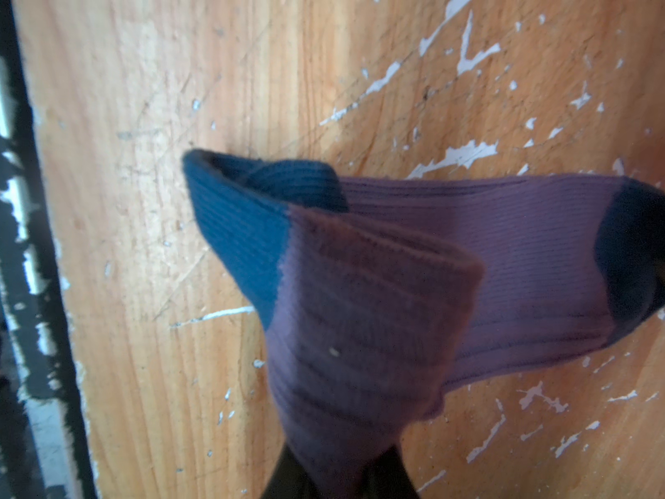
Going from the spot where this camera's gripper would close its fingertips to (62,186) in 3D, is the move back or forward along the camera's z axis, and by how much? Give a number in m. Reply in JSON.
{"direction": "back", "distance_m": 0.018}

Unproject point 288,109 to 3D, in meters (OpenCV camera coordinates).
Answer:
(-0.013, -0.039, 0.082)

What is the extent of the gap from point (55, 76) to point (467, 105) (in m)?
0.12

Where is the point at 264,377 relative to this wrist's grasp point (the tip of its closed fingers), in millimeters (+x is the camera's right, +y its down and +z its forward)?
(-27, -3, 12)

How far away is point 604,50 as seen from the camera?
9.6 centimetres

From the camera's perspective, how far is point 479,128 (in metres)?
0.10

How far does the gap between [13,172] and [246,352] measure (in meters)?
0.08

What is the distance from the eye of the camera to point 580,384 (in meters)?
0.15

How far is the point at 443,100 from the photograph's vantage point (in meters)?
0.09

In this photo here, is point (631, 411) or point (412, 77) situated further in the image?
point (631, 411)

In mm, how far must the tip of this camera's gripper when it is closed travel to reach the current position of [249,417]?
40

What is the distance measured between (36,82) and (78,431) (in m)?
0.11

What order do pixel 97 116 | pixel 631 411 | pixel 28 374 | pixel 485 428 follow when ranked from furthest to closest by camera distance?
pixel 631 411 > pixel 485 428 > pixel 28 374 > pixel 97 116

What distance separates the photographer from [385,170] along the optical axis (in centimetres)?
9.4

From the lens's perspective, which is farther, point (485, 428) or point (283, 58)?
point (485, 428)

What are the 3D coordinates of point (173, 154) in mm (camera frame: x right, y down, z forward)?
(-45, -25, 80)

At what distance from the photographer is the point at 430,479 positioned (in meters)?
0.15

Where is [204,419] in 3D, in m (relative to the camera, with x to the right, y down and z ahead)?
(-0.048, 0.060, 0.108)

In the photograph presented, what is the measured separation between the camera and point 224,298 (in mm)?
96

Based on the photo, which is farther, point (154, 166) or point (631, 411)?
point (631, 411)

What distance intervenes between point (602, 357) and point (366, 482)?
16.2 cm

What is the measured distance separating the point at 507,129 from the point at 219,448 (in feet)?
0.52

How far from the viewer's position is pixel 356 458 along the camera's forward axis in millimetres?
62

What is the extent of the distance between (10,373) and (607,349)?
0.837 ft

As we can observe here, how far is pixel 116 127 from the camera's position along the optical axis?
0.07 metres

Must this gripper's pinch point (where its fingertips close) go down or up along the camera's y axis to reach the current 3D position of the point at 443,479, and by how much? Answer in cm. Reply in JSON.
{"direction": "down", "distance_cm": 6.6}

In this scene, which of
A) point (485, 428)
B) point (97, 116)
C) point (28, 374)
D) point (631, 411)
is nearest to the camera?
point (97, 116)
